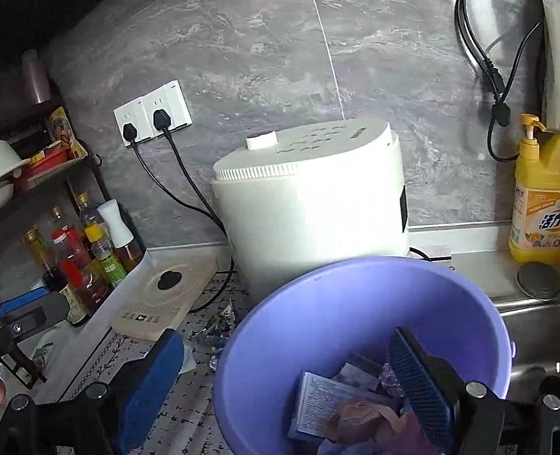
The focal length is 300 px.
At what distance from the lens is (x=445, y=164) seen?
1.370 ft

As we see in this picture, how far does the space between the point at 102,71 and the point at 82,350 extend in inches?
22.23

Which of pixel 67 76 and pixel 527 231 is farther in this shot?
pixel 67 76

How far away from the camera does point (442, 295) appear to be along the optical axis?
0.200 metres

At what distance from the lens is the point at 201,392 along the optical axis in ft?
1.151

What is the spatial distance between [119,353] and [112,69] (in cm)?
55.3

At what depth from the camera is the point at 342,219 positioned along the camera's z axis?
10.20 inches

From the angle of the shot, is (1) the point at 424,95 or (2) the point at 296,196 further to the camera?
(1) the point at 424,95

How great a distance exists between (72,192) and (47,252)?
0.220 m

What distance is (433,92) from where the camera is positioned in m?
0.371

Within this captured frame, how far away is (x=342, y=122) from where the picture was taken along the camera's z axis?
0.373m

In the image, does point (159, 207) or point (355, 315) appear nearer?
point (355, 315)

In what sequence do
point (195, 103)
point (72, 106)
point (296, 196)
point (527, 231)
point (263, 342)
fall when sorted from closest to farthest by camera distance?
point (263, 342), point (296, 196), point (527, 231), point (195, 103), point (72, 106)

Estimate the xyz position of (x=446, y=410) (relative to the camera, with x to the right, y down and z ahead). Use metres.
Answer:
(0.045, 0.049, 0.061)

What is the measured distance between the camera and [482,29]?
289 millimetres

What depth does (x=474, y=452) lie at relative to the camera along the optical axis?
0.043 metres

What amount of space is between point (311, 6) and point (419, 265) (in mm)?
389

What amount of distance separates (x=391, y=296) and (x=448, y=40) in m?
0.373

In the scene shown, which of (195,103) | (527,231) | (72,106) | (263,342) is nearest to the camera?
(263,342)

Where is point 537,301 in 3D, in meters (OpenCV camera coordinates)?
(0.376, 0.101, 0.308)

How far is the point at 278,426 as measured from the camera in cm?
21.4

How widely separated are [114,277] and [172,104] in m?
0.391

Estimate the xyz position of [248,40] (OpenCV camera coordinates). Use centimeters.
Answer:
(-4.9, -29.6, 40.5)
